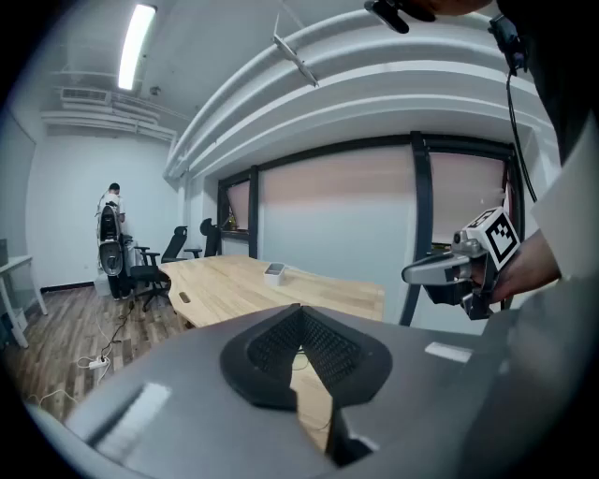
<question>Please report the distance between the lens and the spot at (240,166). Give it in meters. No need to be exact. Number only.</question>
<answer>1.68</answer>
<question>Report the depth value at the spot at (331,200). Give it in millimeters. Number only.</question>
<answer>1249</answer>
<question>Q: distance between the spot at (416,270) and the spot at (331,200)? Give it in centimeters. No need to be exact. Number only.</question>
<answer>115</answer>
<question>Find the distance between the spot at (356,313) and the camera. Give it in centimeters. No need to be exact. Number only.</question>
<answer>48</answer>
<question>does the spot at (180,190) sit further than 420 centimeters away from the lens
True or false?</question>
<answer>False</answer>
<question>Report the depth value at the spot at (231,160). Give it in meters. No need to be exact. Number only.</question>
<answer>1.53</answer>
